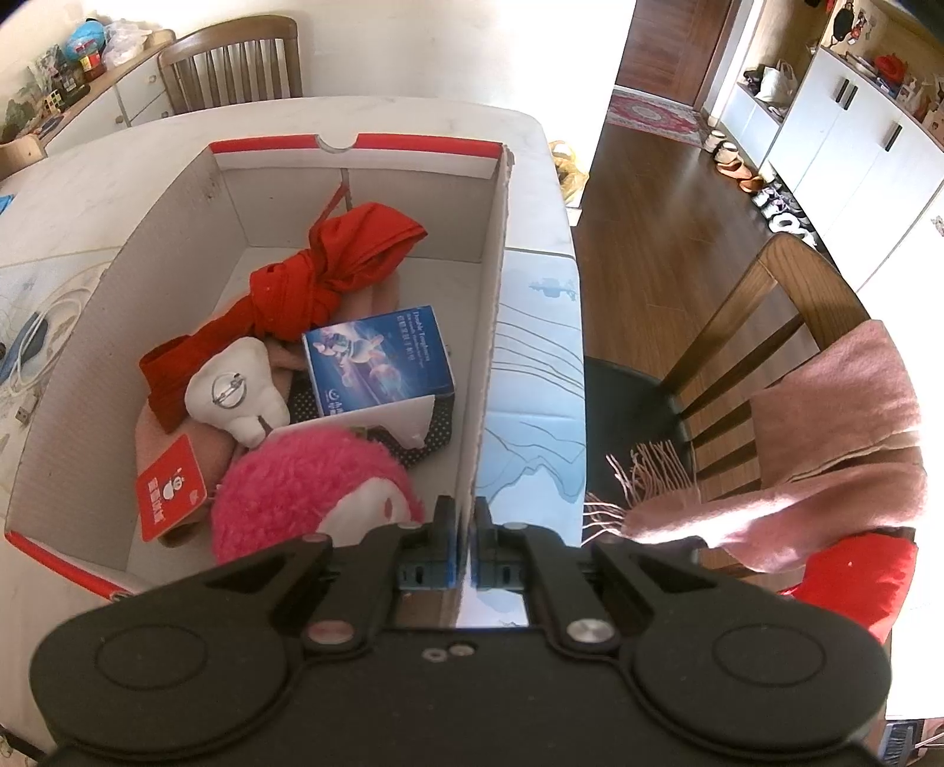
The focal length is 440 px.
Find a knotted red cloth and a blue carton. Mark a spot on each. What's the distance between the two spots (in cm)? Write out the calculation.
Knotted red cloth: pixel (352, 251), depth ~ 23.2 cm
Blue carton: pixel (384, 358), depth ~ 23.2 cm
Difference in the image plane ~ 6.5 cm
Depth difference = 23.2 - 23.2 = 0.0 cm
Total distance = sqrt(difference in the image plane**2 + depth difference**2) = sqrt(6.5**2 + 0.0**2) = 6.5 cm
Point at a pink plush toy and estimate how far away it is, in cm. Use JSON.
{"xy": [336, 483], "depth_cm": 15.9}
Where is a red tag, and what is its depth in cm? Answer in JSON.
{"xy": [171, 488], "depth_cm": 17.5}
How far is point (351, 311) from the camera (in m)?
0.25
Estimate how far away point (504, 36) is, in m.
0.84
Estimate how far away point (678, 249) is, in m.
1.44
